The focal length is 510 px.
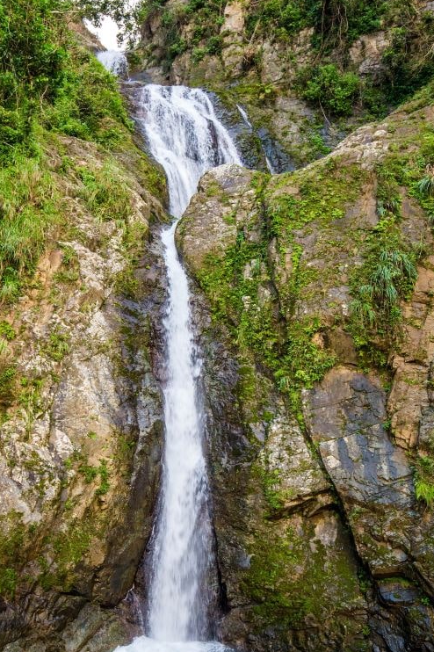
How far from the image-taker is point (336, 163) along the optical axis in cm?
1015

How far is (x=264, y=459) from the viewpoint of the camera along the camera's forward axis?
864 centimetres

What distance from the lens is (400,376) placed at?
27.8ft

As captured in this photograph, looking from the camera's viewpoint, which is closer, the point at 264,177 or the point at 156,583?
the point at 156,583

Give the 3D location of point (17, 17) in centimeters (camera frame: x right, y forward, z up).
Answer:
(-451, 1077, 697)

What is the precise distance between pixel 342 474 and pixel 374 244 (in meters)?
3.95

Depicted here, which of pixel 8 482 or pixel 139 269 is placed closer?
pixel 8 482

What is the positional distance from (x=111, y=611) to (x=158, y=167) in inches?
434

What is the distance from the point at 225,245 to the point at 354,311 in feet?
11.0

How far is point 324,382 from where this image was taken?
876 centimetres

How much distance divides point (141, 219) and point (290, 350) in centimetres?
464

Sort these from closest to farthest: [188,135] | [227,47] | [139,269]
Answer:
[139,269] < [188,135] < [227,47]

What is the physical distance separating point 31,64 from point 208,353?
8.02 meters

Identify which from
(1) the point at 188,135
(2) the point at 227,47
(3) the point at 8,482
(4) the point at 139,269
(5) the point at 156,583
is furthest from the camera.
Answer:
(2) the point at 227,47

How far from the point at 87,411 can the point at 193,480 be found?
7.48 feet

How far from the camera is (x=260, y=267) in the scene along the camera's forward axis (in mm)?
10106

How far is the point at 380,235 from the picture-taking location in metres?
9.22

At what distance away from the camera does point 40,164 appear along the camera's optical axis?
10.1m

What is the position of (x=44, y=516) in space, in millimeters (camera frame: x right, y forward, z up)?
(-2533, 7469, -2768)

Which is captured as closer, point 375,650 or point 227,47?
point 375,650

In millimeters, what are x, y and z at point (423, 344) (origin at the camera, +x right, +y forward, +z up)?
(3320, 8490, -284)

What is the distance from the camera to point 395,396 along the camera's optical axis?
8408mm

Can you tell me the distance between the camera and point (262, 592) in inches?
319
